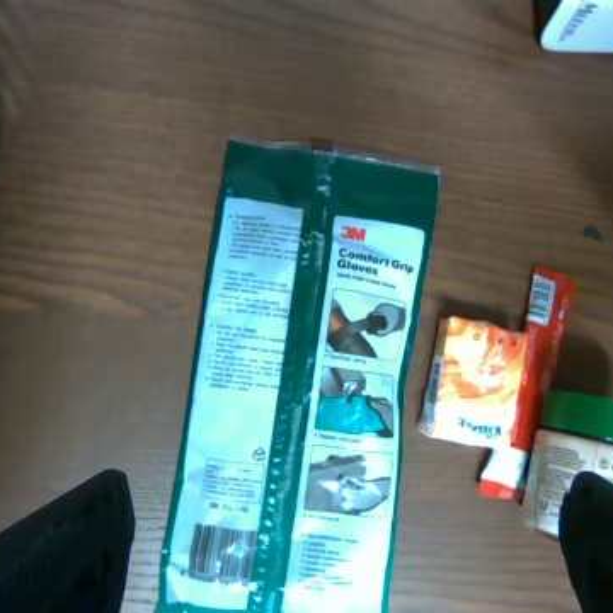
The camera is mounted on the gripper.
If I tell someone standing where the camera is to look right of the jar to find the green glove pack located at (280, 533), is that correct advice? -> no
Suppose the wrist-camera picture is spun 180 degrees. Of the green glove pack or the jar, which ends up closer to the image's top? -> the green glove pack
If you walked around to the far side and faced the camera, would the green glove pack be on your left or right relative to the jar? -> right
